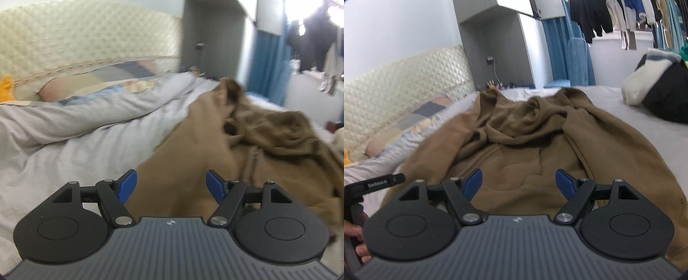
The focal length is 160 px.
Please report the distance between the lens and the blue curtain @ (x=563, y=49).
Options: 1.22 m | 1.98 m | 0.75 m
1.98 m
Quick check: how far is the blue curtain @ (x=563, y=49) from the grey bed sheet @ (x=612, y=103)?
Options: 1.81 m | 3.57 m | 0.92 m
1.81 m
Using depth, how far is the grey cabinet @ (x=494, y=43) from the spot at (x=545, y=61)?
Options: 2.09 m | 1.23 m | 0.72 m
0.72 m
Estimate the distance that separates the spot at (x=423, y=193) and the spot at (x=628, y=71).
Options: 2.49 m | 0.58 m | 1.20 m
2.49 m
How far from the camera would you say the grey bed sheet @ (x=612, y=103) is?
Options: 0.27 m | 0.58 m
0.58 m
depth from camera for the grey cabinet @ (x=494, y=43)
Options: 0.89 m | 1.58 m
1.58 m
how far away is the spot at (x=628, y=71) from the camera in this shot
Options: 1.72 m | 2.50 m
1.72 m
